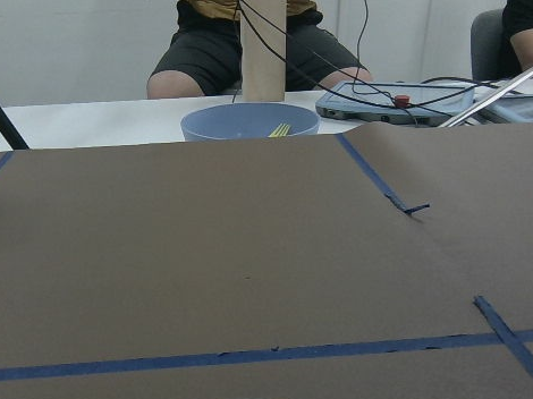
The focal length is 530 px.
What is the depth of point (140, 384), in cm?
28.4
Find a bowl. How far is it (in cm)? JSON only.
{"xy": [240, 120], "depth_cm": 82.0}
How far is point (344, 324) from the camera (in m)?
0.322
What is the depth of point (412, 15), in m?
2.375
